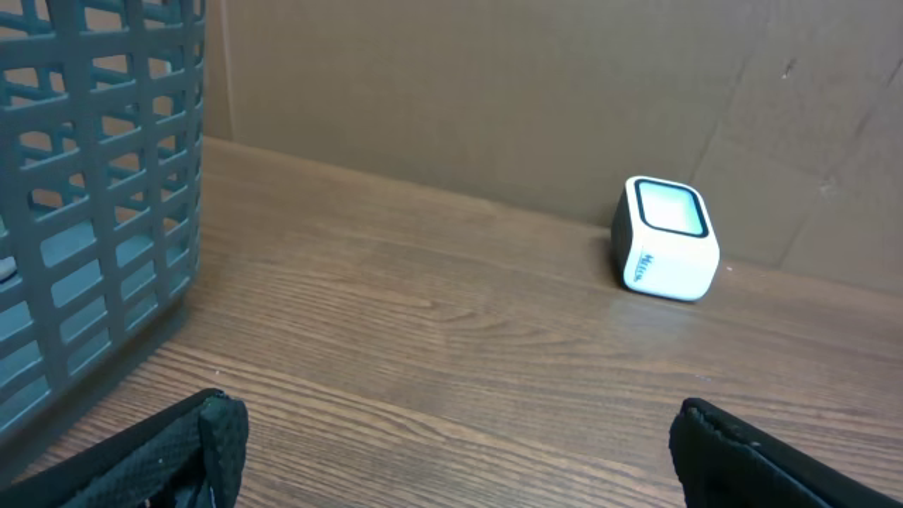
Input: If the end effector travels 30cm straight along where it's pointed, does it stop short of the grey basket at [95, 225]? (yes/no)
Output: No.
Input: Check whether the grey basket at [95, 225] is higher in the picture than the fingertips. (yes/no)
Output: Yes.
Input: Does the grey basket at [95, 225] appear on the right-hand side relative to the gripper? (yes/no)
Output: No.
